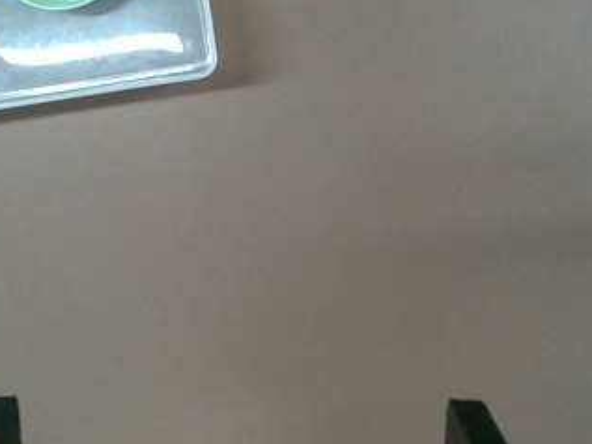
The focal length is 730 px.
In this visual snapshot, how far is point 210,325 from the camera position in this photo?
673mm

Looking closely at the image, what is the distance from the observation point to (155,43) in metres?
0.63

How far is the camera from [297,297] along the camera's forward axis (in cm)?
67.0

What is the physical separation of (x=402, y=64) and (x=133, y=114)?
0.797 ft

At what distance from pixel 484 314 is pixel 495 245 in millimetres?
65

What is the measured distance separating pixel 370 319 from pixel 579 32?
12.50 inches

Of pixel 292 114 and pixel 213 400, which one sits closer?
pixel 292 114

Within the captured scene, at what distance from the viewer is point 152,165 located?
646mm

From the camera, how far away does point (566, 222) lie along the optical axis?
66.2cm

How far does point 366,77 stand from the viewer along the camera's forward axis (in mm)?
636

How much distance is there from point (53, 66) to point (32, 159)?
8.6cm

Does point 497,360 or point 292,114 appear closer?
point 292,114

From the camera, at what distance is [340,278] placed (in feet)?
2.19

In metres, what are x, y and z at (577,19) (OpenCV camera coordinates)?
(0.248, -0.179, 0.630)

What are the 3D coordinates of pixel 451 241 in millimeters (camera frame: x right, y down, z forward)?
(140, 17, 663)

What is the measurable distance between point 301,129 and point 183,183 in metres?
0.12

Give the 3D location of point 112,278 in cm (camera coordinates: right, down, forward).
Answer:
(-16.8, 5.1, 66.4)

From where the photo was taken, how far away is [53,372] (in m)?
0.68

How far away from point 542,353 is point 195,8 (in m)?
0.45

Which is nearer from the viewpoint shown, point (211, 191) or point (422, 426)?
point (211, 191)

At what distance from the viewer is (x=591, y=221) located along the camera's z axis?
66.2cm
